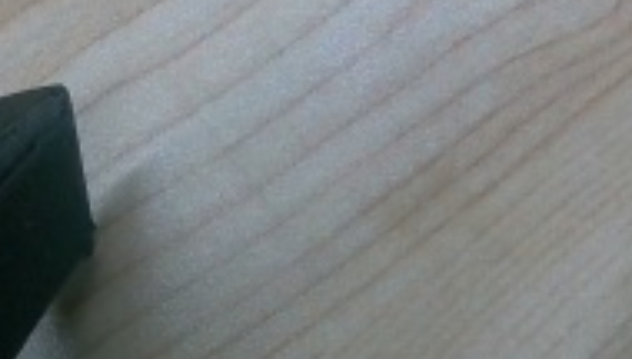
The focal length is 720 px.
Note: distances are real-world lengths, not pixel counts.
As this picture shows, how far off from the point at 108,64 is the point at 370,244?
0.154 feet

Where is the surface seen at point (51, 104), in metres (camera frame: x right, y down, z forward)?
(-0.028, -0.008, 0.080)

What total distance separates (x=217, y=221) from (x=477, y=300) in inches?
1.42

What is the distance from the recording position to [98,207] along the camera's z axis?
0.335 feet

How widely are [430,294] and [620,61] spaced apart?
0.146 feet

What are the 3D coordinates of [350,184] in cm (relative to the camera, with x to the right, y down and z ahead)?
(0.5, 0.1, 10.0)

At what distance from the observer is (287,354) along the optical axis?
0.094m

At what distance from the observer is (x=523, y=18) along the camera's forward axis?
0.344 feet

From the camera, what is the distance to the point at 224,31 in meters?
0.109

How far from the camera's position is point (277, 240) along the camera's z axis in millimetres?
98

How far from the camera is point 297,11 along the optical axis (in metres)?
0.109

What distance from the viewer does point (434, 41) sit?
0.105m

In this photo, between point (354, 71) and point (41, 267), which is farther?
point (354, 71)

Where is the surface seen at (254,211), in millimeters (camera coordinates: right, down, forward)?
(-8, 4, 100)

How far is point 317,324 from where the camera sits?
0.311 ft

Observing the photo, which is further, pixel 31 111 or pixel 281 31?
pixel 281 31

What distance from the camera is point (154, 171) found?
10.3cm

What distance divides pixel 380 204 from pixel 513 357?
0.026 meters

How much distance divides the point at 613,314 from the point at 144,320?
0.199 ft

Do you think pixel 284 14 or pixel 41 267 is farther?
pixel 284 14
